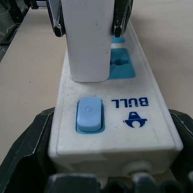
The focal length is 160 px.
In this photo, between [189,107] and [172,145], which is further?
[189,107]

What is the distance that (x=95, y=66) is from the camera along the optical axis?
82mm

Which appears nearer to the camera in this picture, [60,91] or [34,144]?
[34,144]

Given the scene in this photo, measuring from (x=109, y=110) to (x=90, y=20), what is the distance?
4.0 cm

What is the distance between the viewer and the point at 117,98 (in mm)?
79

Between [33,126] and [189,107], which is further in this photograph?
[189,107]

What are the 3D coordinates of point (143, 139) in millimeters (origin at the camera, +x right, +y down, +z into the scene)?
(19, 17, 63)

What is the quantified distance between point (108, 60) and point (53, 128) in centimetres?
4.3

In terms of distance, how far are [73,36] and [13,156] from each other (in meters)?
0.055

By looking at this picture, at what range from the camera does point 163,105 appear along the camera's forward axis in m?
0.075

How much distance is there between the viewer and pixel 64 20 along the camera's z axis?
2.73 inches

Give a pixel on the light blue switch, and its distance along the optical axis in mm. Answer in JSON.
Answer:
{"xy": [89, 113], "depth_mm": 70}

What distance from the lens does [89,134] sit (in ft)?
0.217

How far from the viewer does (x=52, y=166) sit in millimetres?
66

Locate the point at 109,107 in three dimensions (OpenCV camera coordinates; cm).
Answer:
(0.6, 0.5, 7.6)

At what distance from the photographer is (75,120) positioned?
2.79 inches

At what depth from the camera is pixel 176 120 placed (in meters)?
0.074
